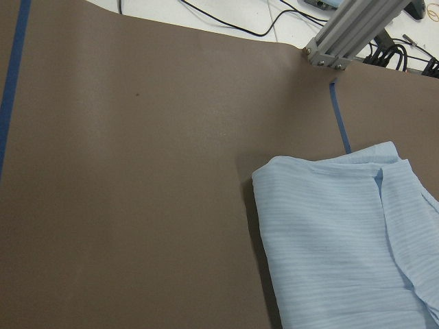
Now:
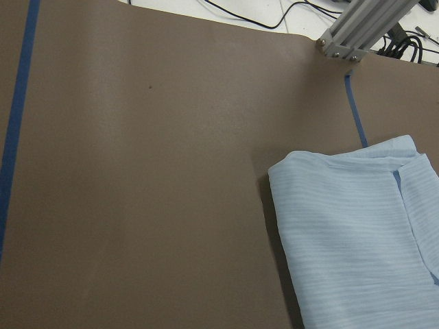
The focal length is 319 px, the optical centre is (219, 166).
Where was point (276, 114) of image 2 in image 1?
[261, 120]
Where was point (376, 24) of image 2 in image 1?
[360, 33]
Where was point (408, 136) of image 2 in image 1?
[391, 142]
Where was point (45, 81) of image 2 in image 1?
[34, 88]
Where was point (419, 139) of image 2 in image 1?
[401, 145]
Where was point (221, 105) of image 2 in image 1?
[207, 112]
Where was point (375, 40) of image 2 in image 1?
[359, 48]
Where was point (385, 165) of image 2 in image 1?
[368, 171]
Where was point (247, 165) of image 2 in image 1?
[232, 170]
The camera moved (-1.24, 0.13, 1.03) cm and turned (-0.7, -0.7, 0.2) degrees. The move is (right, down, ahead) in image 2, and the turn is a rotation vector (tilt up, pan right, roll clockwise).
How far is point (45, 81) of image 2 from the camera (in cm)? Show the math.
Same point in image 1: (34, 88)
Lens distortion: small
Without the rotation = (34, 88) rotated by (0.7, 0.7, -0.2) degrees = (38, 85)
Shift in x = 38 − 45 = -7 px, too small to triangulate
Depth ≈ 30.3 cm
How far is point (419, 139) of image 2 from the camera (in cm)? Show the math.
Same point in image 1: (401, 145)
Lens distortion: small
Without the rotation = (401, 145) rotated by (0.7, 0.7, -0.2) degrees = (406, 140)
Shift in x = 406 − 419 = -13 px
Pixels from centre = 406 − 219 = 187 px
Depth = (focal length × move right − pixels from centre × move ahead) / shift = (319 × (-1.24) − 187 × 1.03) / (-13) = (-395.56 − 192.61) / (-13) = -588.17 / (-13) = 45.2 cm
